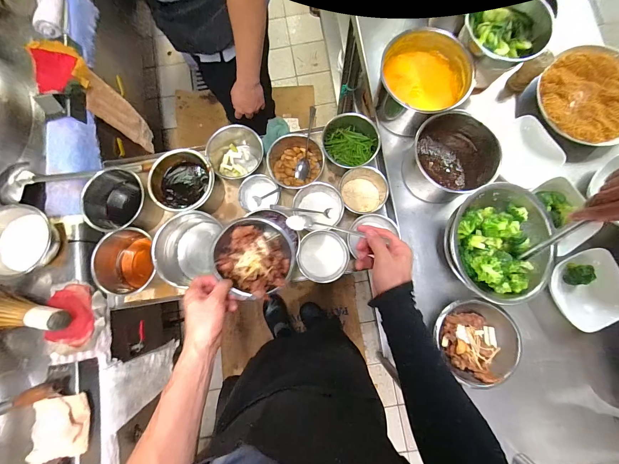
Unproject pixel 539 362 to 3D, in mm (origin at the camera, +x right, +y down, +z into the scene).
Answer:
(502, 286, 623)

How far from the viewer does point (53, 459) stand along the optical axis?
61.2 centimetres

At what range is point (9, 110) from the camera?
792mm

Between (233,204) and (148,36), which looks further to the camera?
(148,36)

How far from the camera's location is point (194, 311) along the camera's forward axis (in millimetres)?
471

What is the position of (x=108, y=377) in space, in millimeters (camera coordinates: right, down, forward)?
(-507, 368, 720)

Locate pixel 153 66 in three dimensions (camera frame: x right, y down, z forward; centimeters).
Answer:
(-87.8, -93.5, 160.8)

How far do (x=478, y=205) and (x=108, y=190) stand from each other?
0.88m

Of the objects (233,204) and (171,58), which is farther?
(171,58)

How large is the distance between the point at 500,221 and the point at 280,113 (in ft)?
4.48

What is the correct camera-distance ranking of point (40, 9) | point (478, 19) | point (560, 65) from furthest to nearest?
point (40, 9) → point (560, 65) → point (478, 19)

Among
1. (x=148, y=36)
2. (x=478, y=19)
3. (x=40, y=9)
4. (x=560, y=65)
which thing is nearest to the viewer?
(x=478, y=19)

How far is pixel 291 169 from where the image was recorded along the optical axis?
29.92 inches

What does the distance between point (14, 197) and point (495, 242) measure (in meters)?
1.14

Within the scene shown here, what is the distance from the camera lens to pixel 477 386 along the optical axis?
0.55 meters

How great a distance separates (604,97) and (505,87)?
0.675ft

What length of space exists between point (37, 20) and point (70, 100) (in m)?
0.23

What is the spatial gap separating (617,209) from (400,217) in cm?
35.2

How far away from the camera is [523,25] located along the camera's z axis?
0.60 meters

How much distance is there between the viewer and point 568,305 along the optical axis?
62.6 cm

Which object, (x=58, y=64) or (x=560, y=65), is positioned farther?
(x=58, y=64)

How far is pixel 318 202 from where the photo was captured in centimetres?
73.2

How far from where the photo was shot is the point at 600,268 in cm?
60.0
